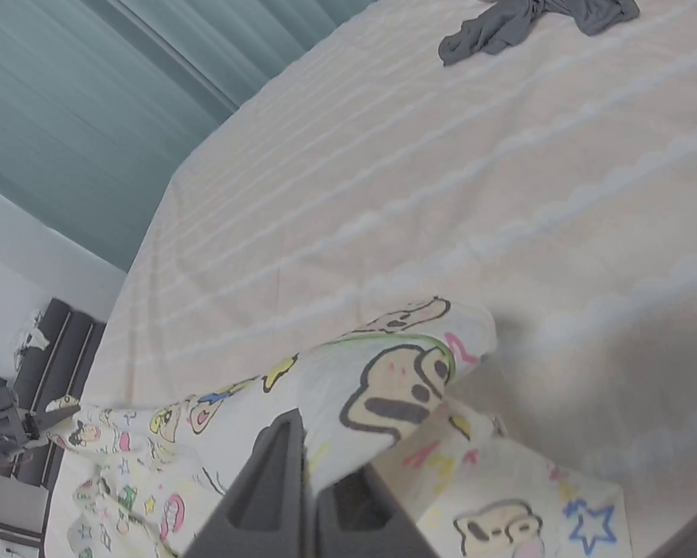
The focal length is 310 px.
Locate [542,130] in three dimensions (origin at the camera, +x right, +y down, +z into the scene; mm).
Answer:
(169, -120, 227)

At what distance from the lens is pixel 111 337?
2.086 ft

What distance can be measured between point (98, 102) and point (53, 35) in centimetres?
41.8

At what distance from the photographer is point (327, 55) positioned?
70.9 centimetres

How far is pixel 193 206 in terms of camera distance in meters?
0.708

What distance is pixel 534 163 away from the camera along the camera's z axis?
220 mm

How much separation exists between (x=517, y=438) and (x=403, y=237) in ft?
0.569

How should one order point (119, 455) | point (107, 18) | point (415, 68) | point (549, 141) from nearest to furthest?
point (549, 141), point (119, 455), point (415, 68), point (107, 18)

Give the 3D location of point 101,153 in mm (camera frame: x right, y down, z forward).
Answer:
(-1370, -690, 1297)

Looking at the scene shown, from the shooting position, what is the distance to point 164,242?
708mm

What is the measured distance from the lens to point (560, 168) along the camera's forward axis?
0.205 metres

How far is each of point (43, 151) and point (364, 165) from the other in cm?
203.2

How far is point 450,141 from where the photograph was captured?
289 mm

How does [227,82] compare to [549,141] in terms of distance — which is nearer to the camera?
[549,141]

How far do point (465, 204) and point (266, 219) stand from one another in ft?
0.941

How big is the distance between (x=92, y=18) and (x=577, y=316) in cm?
175.9

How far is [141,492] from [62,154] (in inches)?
76.72

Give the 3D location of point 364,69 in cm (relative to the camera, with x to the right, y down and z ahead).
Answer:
(4.1, -39.1, 51.0)

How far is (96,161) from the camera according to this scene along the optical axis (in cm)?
132.3

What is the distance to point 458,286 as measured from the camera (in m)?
0.215

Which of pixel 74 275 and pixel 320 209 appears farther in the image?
pixel 74 275

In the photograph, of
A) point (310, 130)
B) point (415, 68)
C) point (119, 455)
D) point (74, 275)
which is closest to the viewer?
point (119, 455)
